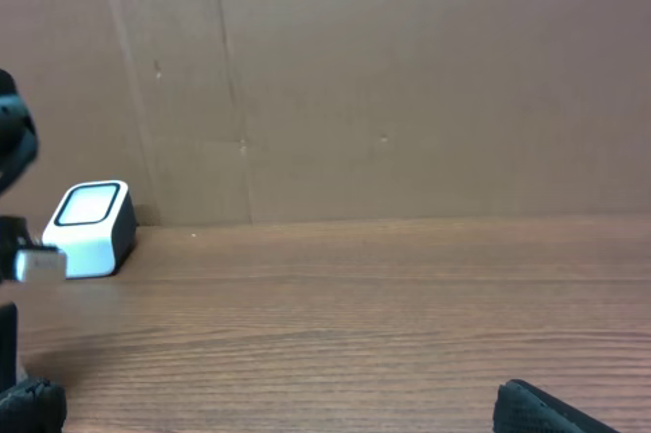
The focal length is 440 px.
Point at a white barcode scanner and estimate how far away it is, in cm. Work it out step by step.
Position in the image: (90, 229)
Opposite edges: (43, 233), (135, 226)
Apparent size = sqrt((135 - 43)**2 + (233 - 226)**2) = 92 px
True size ~ 11.3 cm
Distance = focal length * true size / apparent size = 440 * 11.3 / 92 = 54.0 cm
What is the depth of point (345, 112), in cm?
57.3
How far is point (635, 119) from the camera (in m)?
0.521
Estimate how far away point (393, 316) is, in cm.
41.8
